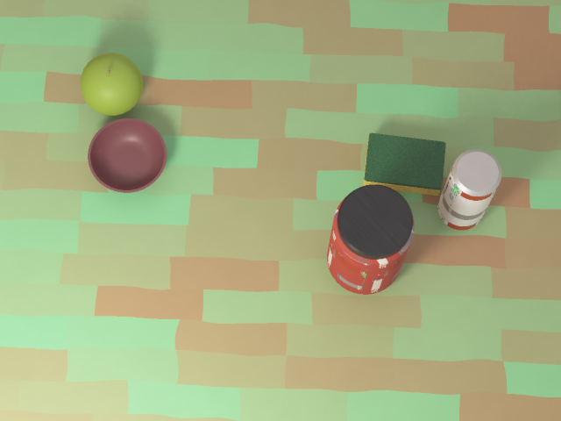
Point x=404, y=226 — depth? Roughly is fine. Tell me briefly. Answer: Estimated at 1.5 meters.
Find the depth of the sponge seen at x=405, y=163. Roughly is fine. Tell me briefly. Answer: 1.6 meters.
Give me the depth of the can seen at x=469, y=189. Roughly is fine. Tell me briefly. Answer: It's about 1.5 meters away.
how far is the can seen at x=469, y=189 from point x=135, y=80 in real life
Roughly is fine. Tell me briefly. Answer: Estimated: 0.4 meters.
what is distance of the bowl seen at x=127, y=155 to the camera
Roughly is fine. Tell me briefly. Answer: 1.7 meters.
